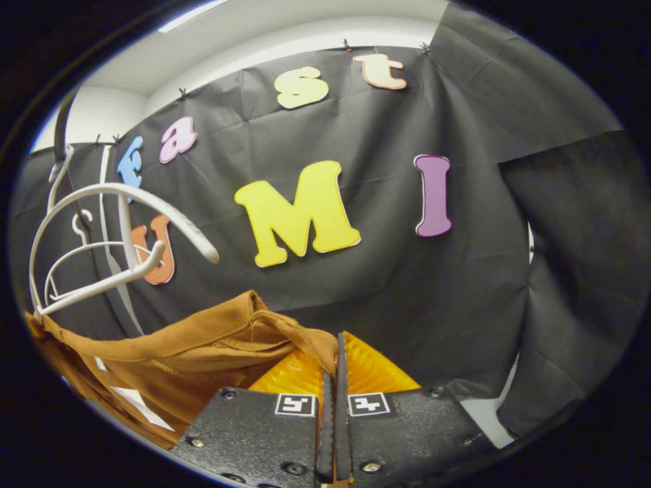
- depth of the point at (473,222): 24 in.
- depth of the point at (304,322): 28 in.
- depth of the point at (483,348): 26 in.
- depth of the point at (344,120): 25 in.
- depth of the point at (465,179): 23 in.
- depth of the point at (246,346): 5 in.
